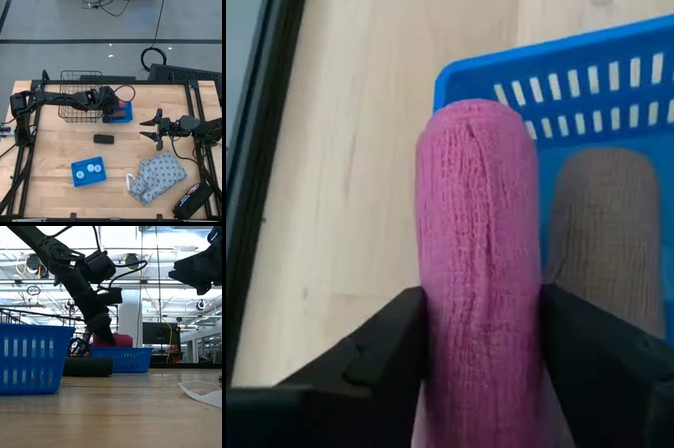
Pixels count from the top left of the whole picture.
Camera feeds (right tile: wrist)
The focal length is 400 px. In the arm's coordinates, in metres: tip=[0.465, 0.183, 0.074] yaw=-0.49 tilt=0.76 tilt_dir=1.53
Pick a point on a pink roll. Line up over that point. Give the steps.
Pink roll: pixel (477, 250)
Spot straight below the gripper: (482, 298)
Gap right in the image ≈ 0.006 m
Gap up in the image ≈ 0.009 m
Image right, in the arm's axes = (cos(yaw), sin(yaw)) = (cos(-0.49), sin(-0.49)) = (0.882, -0.471)
Image up, in the arm's axes = (-sin(yaw), cos(yaw)) = (0.471, 0.882)
Move = gap right × image right + gap up × image up = 0.006 × (0.882, -0.471) + 0.009 × (0.471, 0.882) = (0.010, 0.005) m
Target = tip + move = (0.465, 0.183) + (0.010, 0.005) = (0.475, 0.188) m
Distance to move = √(0.010² + 0.005²) = 0.011 m
Lined up before moving (within 0.02 m)? 0.011 < 0.02, so yes
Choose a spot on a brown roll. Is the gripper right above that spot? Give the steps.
Brown roll: pixel (606, 236)
Spot straight below the gripper: (482, 298)
Gap right in the image ≈ 0.033 m
Gap up in the image ≈ 0.021 m
Image right, in the arm's axes = (cos(yaw), sin(yaw)) = (cos(-0.49), sin(-0.49)) = (0.882, -0.471)
Image up, in the arm's axes = (-sin(yaw), cos(yaw)) = (0.471, 0.882)
Move = gap right × image right + gap up × image up = 0.033 × (0.882, -0.471) + 0.021 × (0.471, 0.882) = (0.039, 0.003) m
Target = tip + move = (0.465, 0.183) + (0.039, 0.003) = (0.504, 0.186) m
Distance to move = √(0.039² + 0.003²) = 0.039 m
Lined up (within 0.02 m)? 0.039 ≥ 0.02, so no
